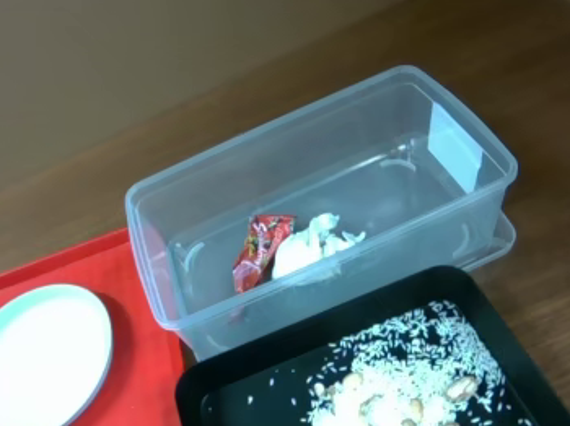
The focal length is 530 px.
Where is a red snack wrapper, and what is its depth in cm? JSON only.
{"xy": [271, 226], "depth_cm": 55.2}
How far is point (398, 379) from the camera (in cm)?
43.6
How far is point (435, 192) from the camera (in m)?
0.53
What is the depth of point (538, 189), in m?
0.51
